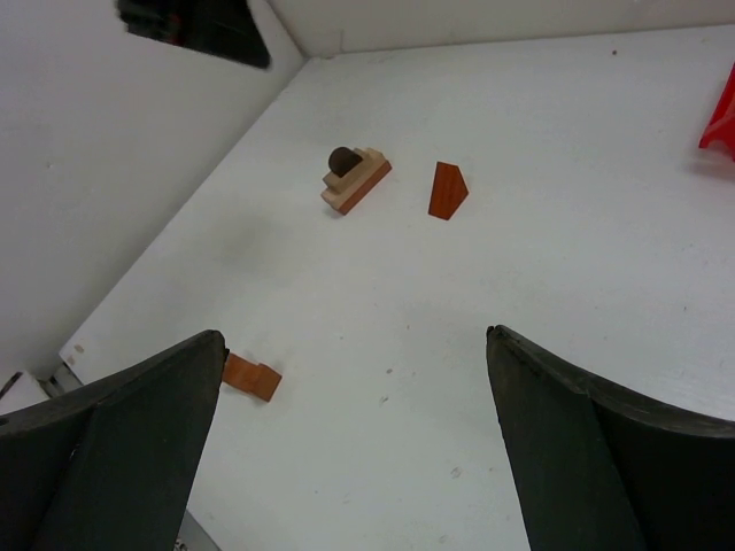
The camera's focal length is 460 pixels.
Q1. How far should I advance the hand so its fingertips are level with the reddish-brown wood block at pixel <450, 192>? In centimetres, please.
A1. 29.9cm

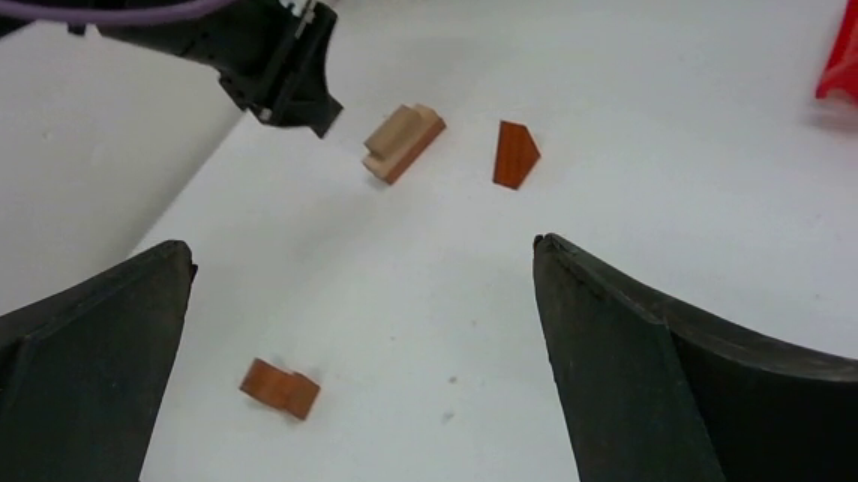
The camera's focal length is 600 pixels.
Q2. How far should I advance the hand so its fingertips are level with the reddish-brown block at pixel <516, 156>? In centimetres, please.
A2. 26.7cm

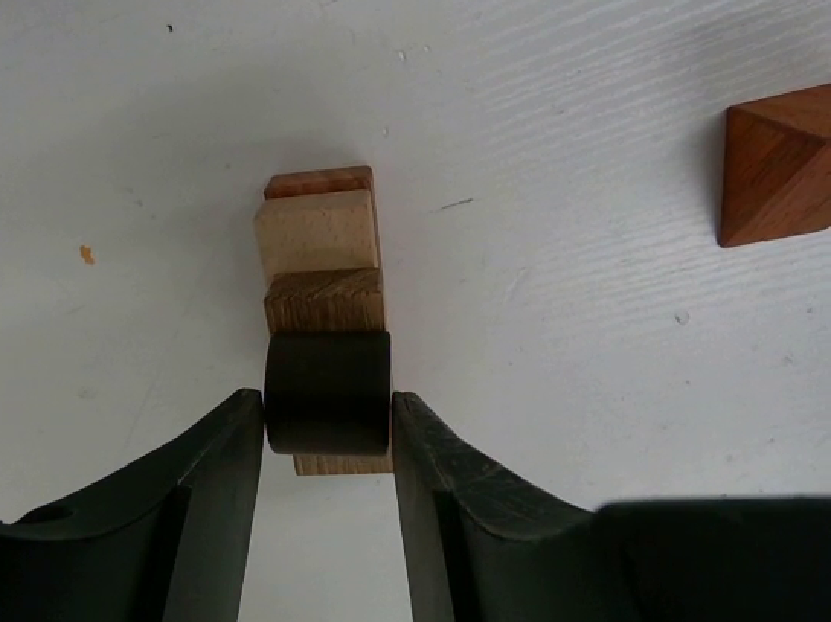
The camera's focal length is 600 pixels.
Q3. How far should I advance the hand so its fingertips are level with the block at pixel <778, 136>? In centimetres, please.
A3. 4.1cm

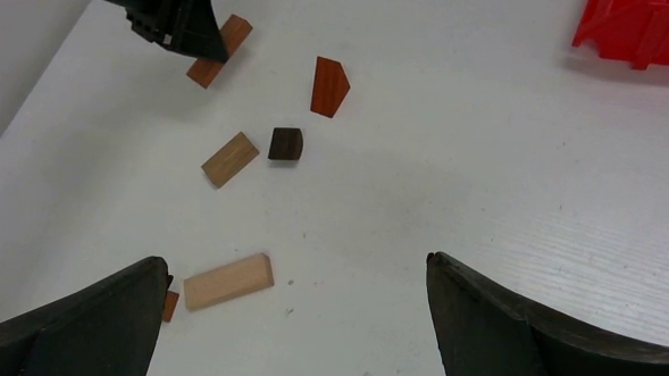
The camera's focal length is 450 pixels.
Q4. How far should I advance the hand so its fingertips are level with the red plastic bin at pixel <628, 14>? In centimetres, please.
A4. 24.9cm

